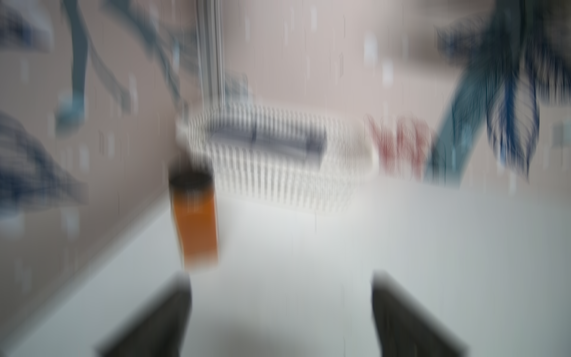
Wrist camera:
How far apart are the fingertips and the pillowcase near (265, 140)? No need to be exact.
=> ~13 in
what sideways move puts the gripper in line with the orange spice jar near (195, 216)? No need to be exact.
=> 3 in left
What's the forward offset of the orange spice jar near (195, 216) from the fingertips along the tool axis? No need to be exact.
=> ~4 in
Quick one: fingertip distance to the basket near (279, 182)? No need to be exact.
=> ~9 in
